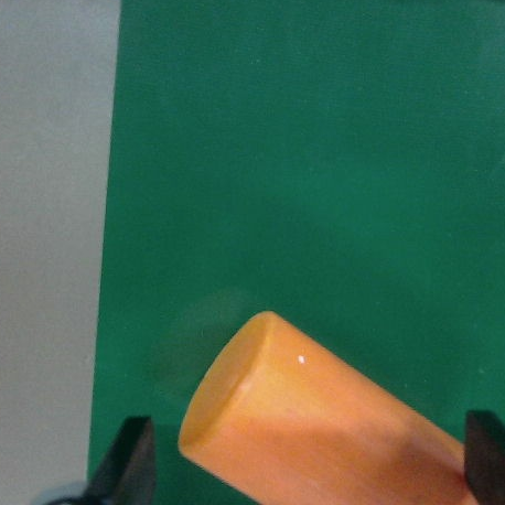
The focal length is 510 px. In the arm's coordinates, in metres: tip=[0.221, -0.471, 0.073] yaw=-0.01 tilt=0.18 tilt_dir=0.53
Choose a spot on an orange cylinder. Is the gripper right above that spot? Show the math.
Orange cylinder: pixel (286, 422)
Going straight down, the gripper lands at: (305, 425)
Error right in the picture ≈ -0.011 m
Error up in the picture ≈ 0.012 m
Picture right, in the arm's axes = (cos(yaw), sin(yaw)) = (cos(-0.01), sin(-0.01)) = (1.000, -0.010)
Picture up, in the arm's axes = (-sin(yaw), cos(yaw)) = (0.010, 1.000)
Move = error right × picture right + error up × picture up = -0.011 × (1.000, -0.010) + 0.012 × (0.010, 1.000) = (-0.011, 0.012) m
Goal = tip + move = (0.221, -0.471) + (-0.011, 0.012) = (0.210, -0.459) m
Length of the move = √((-0.011)² + 0.012²) = 0.016 m
Lined up (within 0.02 m)? 0.016 < 0.02, so yes
